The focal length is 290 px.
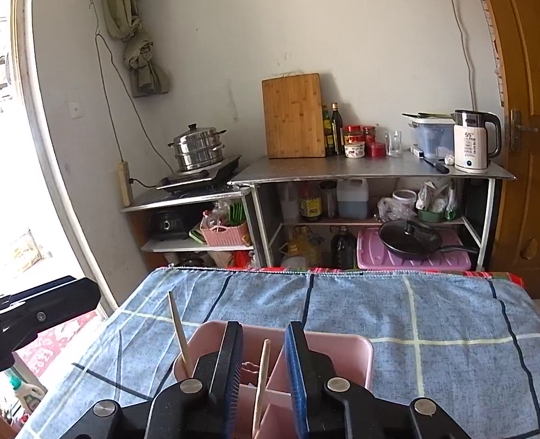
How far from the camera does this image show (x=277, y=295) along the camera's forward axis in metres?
0.470

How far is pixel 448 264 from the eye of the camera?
3.403ft

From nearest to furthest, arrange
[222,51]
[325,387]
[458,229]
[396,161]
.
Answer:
[325,387] → [396,161] → [458,229] → [222,51]

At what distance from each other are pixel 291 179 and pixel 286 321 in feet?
2.508

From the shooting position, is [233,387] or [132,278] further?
[132,278]

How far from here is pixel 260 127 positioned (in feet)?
5.013

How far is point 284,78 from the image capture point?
1359mm

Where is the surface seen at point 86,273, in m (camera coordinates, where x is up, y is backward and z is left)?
(-0.245, -1.216, 0.932)

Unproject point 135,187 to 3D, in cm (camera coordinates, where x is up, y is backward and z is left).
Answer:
(19.8, -146.4, 74.1)

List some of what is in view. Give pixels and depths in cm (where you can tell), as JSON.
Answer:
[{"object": "pink utensil caddy", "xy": [349, 352], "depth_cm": 19.5}, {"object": "chopstick", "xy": [262, 385]}, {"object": "cloth", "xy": [449, 320], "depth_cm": 34.1}]

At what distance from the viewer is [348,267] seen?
5.080 ft

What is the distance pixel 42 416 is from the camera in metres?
0.254

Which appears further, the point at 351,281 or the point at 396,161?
the point at 396,161

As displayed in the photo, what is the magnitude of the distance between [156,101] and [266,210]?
1.033m

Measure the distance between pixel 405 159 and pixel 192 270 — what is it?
104.5cm

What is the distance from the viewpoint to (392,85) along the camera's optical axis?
4.054ft

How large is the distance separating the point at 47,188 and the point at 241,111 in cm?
108.4

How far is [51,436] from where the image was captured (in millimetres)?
223
